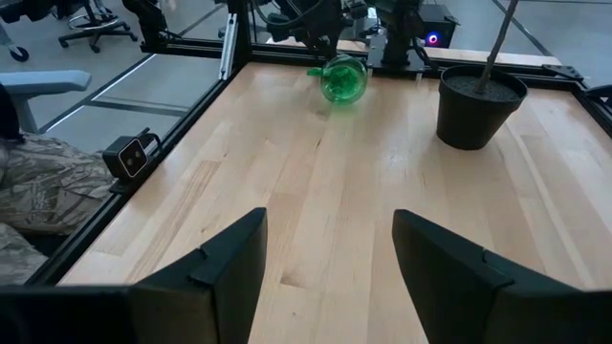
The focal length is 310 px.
The leafy potted plant at (483, 94) appears at a camera distance of 45.0 cm.
The lateral correction needed for the leafy potted plant at (483, 94) is to the right.
